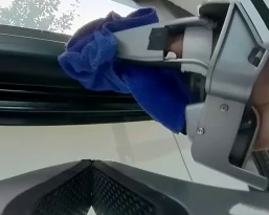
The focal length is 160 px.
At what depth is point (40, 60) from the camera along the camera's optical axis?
0.144 meters

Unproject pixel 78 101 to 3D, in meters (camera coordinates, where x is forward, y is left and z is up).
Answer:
(0.199, 0.074, 0.007)

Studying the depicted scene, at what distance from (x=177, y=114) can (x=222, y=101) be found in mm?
42

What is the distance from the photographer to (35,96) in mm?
160

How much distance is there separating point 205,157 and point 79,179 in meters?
0.083

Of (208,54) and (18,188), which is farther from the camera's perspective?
(208,54)

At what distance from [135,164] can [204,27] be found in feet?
0.760

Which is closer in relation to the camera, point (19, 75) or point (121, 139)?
point (19, 75)

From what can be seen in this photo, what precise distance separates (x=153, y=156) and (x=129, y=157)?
5.6cm

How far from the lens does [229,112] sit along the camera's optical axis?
0.329 feet

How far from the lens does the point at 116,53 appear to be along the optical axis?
0.139 metres

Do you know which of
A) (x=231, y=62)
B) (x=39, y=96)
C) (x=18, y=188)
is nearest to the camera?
(x=18, y=188)

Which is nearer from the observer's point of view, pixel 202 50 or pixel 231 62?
pixel 231 62

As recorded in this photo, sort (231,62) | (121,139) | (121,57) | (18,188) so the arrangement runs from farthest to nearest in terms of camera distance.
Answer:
(121,139) > (121,57) > (231,62) > (18,188)

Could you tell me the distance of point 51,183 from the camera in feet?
0.237

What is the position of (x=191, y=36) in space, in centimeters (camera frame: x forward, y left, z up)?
(11.2, -4.4, 5.1)

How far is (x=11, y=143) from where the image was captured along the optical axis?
0.547 ft

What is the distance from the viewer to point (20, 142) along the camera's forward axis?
0.573ft

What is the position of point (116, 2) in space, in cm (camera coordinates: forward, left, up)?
(86.1, 8.1, 65.0)

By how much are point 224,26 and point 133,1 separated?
102.5cm

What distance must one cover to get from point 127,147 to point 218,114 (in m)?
0.202

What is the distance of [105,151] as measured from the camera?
0.253 m

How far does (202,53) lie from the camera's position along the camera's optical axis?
0.364 ft
